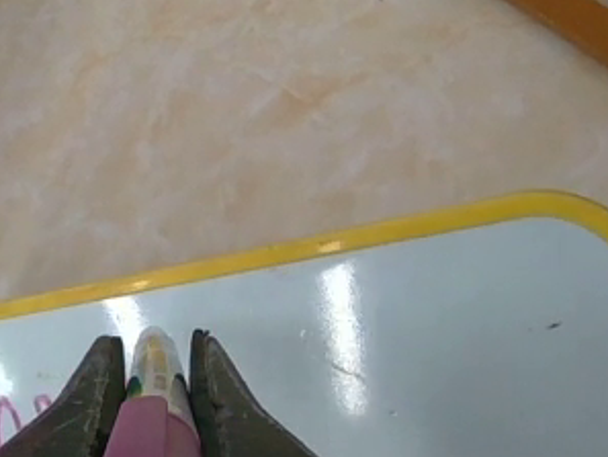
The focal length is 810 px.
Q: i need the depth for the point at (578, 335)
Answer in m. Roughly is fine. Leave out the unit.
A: 0.19
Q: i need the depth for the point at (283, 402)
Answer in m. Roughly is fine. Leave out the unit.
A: 0.22
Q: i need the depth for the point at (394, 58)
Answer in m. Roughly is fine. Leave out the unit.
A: 0.46
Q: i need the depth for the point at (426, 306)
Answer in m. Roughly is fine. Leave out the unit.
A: 0.20
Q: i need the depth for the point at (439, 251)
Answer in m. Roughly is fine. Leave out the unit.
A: 0.20
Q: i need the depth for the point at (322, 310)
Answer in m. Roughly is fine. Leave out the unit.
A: 0.21
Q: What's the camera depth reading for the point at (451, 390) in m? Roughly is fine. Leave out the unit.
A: 0.20
